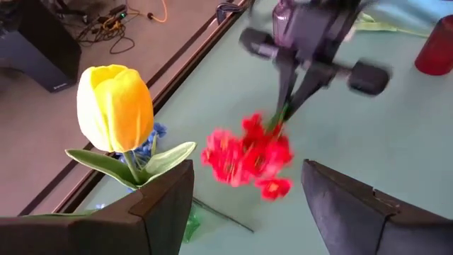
Would someone who claims the leaf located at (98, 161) lies left of the image centre be mistaken? Return JSON.
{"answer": "no"}
If the leaf were pushed to the left in the image, would it end up nearer the photo's centre? Return JSON.
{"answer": "no"}
